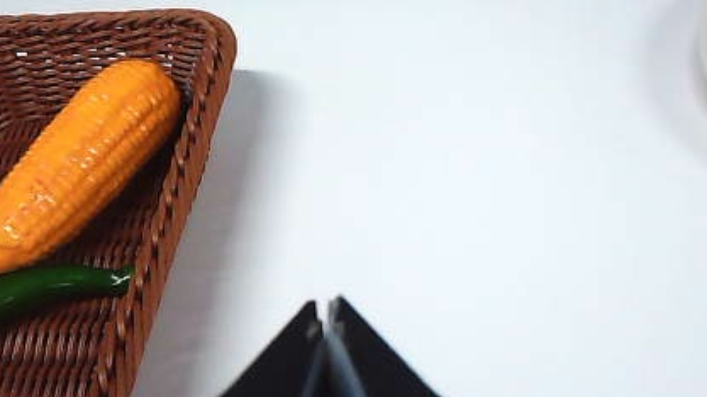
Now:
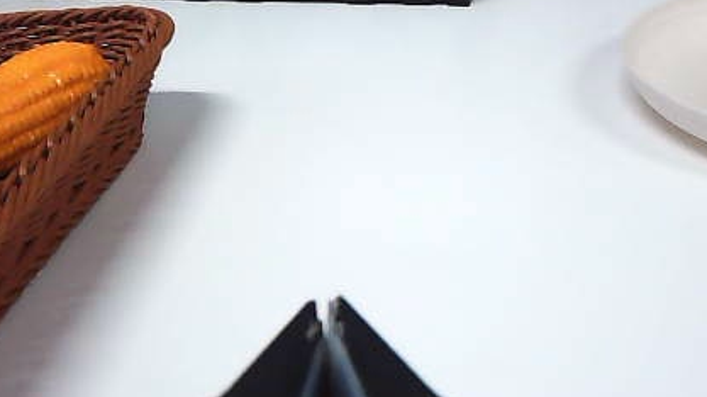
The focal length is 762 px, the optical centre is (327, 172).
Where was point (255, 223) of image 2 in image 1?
[339, 258]
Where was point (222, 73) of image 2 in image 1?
[272, 40]
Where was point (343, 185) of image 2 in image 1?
[419, 208]
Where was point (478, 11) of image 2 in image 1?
out of view
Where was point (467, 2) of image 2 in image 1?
out of view
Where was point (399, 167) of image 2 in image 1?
[472, 183]
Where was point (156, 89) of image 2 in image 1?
hidden
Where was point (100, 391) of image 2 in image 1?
out of view
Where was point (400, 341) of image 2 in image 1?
out of view
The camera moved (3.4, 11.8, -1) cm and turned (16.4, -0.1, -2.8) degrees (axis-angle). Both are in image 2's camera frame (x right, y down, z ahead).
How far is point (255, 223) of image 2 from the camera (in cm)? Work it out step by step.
Same point in image 1: (339, 258)
Lens distortion: small
Without the rotation = (339, 258) rotated by (-16.4, 0.1, 2.8) degrees = (331, 493)
Disparity in y = 493 - 223 = 270 px
Pixels from centre = 493 - 172 = 321 px
Depth = (focal length * move down - pixels from centre * move ahead) / disparity = (762 * 11.8 - 321 * (-1)) / 270 = (8991.6 - (-321)) / 270 = 9312.6 / 270 = 34.5 cm
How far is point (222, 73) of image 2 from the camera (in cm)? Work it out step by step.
Same point in image 1: (272, 40)
Lens distortion: small
Without the rotation = (272, 40) rotated by (-16.4, 0.1, 2.8) degrees = (275, 257)
Disparity in y = 257 - 73 = 184 px
Pixels from centre = 257 - 172 = 85 px
Depth = (focal length * move down - pixels from centre * move ahead) / disparity = (762 * 11.8 - 85 * (-1)) / 184 = (8991.6 - (-85)) / 184 = 9076.6 / 184 = 49.3 cm
